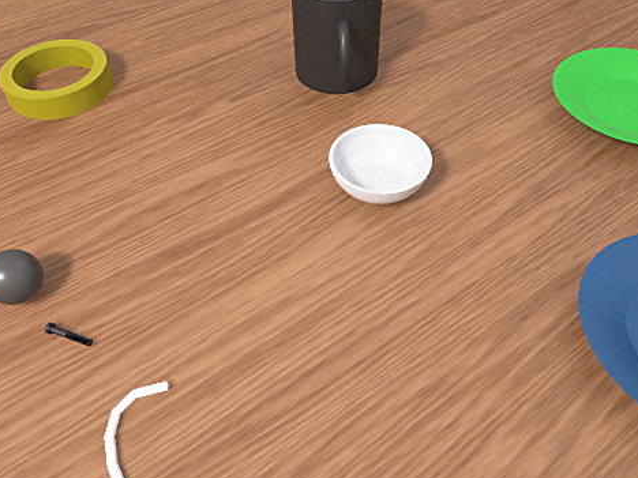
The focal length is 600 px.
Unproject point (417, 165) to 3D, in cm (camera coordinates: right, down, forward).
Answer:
(8.3, -6.1, 49.5)

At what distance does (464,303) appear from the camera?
425 millimetres

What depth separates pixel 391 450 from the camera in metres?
0.359

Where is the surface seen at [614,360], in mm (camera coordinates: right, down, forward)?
(188, 77, 377)

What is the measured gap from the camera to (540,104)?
0.570 metres

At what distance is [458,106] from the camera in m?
0.569

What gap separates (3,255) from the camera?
1.349 ft

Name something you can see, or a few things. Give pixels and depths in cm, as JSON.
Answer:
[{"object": "mug", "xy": [336, 19], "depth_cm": 52.3}]

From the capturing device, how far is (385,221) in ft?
1.563

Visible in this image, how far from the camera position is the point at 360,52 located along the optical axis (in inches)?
21.86

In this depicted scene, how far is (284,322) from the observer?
0.418 meters
